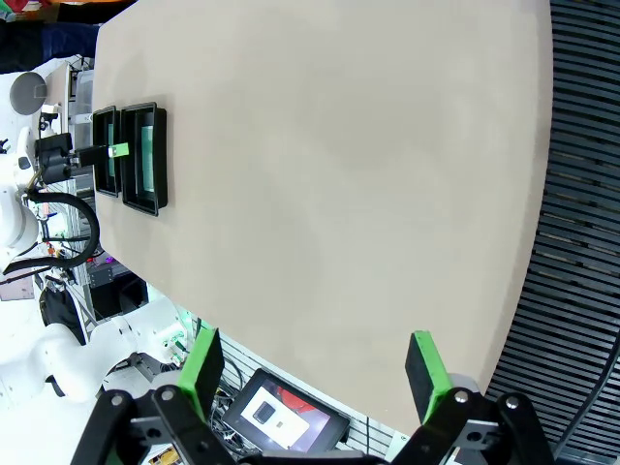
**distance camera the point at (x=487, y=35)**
8.9 in

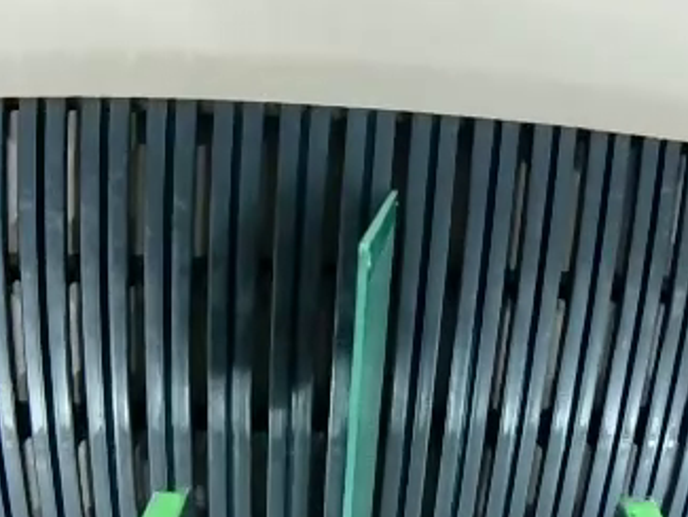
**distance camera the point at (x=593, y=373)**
8.0 in

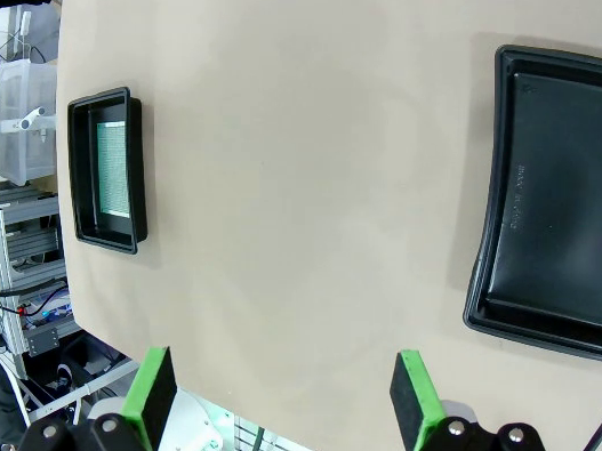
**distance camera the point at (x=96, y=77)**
18.5 in

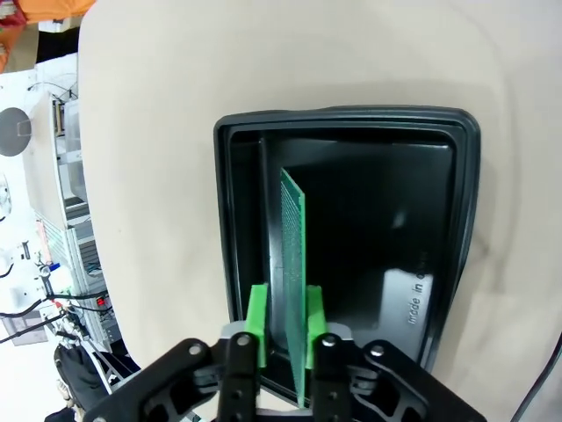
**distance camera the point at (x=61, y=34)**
56.3 in

